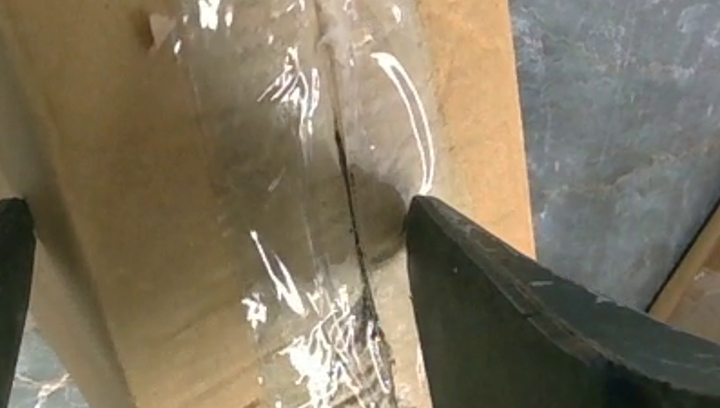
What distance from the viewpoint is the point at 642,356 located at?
3.33 inches

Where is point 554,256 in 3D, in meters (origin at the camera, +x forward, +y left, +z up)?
(0.404, -0.091, -0.024)

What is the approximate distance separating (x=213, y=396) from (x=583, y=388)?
7.8 centimetres

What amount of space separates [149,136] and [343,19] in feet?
0.125

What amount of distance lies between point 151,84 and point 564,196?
12.10 inches

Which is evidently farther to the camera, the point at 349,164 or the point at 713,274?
the point at 713,274

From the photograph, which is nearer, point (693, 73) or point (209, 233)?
point (209, 233)

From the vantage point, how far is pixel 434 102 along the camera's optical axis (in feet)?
0.494

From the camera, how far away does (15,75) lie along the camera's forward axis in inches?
4.24

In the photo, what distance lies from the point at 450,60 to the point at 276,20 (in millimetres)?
41

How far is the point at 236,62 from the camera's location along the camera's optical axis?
4.79 inches

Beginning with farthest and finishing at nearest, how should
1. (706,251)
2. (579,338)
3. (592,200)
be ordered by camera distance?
(706,251) → (592,200) → (579,338)

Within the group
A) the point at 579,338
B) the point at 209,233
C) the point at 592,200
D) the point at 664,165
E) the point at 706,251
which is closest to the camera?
the point at 579,338

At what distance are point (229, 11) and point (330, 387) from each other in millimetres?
77

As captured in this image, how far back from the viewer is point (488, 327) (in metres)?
0.110

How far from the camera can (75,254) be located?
0.125 meters

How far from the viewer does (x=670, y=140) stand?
17.21 inches

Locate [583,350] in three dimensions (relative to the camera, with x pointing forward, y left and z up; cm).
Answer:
(8.6, -2.2, -1.5)

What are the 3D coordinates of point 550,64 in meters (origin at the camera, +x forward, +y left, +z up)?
(0.360, -0.082, 0.062)

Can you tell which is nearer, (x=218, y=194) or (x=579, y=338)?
(x=579, y=338)

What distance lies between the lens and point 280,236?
0.138 metres

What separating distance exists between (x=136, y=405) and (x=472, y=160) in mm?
80

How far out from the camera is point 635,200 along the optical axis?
433 millimetres
